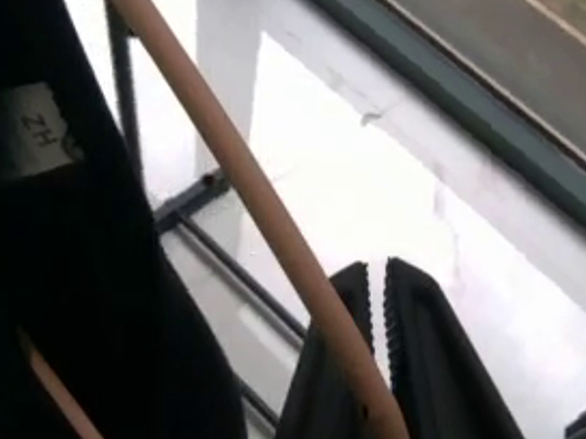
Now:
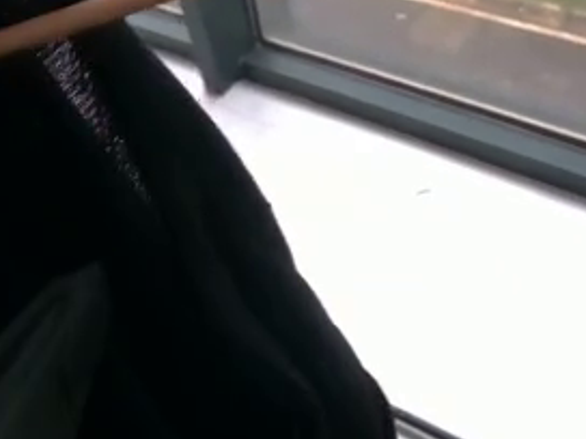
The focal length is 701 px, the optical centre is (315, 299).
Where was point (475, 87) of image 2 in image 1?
[465, 39]
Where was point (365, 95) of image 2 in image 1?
[360, 8]
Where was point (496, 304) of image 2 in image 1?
[409, 250]
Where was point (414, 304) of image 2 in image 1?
[335, 224]
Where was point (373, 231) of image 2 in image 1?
[322, 142]
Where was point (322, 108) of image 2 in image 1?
[314, 5]
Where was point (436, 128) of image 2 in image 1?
[415, 65]
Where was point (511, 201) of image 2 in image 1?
[458, 161]
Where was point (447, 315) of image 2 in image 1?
[361, 244]
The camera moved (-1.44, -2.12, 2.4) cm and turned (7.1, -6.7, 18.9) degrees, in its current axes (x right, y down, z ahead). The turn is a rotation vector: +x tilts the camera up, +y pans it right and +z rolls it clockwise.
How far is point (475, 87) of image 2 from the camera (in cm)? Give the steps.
Same point in image 1: (465, 39)
Lens distortion: small
With the camera's turn undone = (465, 39) rotated by (-7.1, 6.7, -18.9) degrees = (466, 81)
Disparity in x = 466 - 475 = -9 px, too small to triangulate
Depth ≈ 149.1 cm
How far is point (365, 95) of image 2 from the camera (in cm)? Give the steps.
Same point in image 1: (360, 8)
Lens distortion: small
With the camera's turn undone = (360, 8) rotated by (-7.1, 6.7, -18.9) degrees = (358, 90)
Disparity in x = 358 - 365 = -7 px, too small to triangulate
Depth ≈ 160.8 cm
